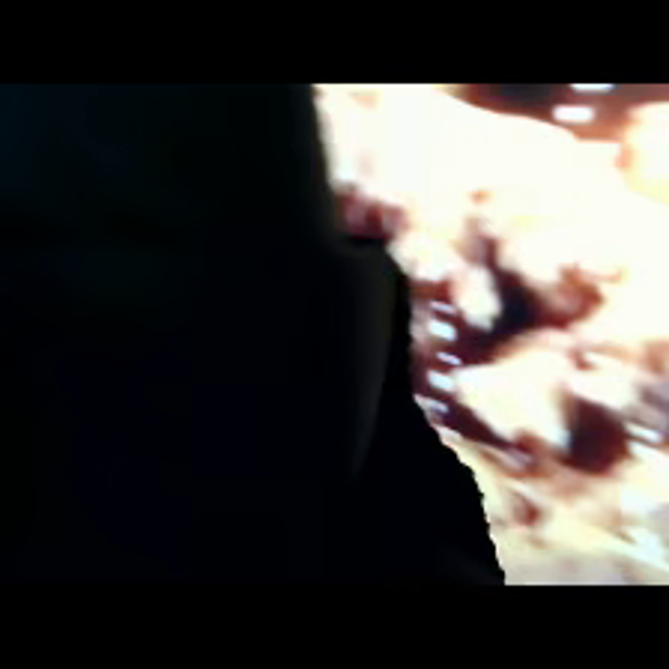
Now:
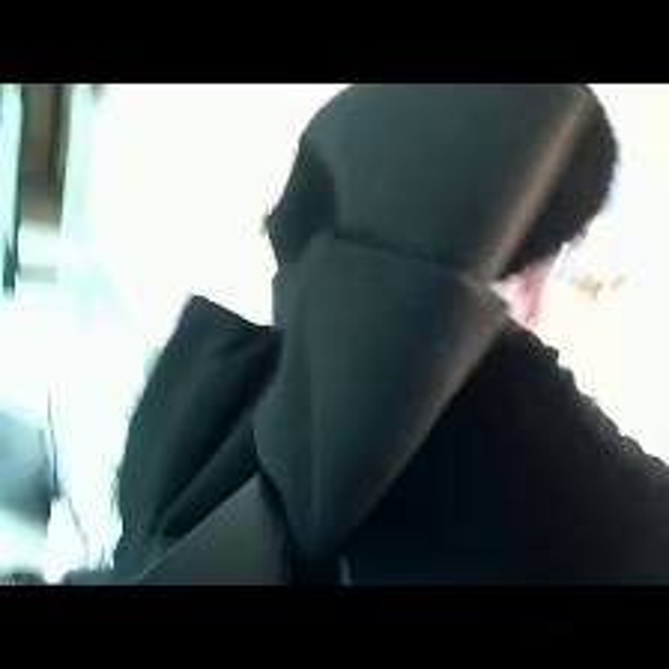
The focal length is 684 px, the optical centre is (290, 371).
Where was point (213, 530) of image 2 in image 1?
on the gripper
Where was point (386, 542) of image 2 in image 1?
on the gripper
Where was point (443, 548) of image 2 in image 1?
on the gripper
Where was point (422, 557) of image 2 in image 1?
on the gripper
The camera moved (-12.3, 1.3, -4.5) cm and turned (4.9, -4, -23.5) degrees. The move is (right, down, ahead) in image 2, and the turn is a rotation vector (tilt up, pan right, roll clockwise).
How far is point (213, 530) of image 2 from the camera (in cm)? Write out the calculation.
Match in image 1: it moves with the camera, so can't triangulate
Depth ≈ 11.9 cm
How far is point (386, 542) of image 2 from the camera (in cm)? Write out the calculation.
Match in image 1: it moves with the camera, so can't triangulate
Depth ≈ 11.5 cm
